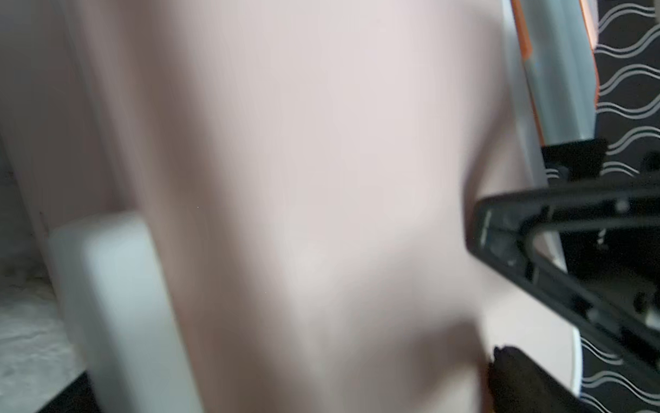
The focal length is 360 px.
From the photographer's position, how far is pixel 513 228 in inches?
4.07

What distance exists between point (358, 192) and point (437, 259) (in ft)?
0.107

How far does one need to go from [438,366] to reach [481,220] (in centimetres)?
3.5

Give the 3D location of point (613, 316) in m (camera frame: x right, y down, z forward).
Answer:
(0.078, 0.028, 0.108)

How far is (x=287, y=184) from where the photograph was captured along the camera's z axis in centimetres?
5.7

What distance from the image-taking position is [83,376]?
0.275ft

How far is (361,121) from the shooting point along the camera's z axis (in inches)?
2.55

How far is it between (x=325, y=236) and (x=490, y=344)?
70 millimetres

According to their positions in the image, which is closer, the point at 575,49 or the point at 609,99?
the point at 575,49

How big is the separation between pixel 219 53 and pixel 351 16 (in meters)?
0.026

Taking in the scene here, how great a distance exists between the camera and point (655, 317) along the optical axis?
0.368 feet

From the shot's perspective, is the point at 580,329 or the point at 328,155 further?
the point at 580,329

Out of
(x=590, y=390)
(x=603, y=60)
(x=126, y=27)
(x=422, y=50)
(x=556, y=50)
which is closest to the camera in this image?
(x=126, y=27)

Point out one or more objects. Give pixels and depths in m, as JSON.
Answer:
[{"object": "pink kit", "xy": [282, 113], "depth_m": 0.055}]

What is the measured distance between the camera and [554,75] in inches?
9.48

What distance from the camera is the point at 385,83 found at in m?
0.068

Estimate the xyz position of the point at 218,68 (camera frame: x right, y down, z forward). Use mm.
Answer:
(-16, -19, 50)

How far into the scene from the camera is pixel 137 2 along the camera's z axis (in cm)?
4.7
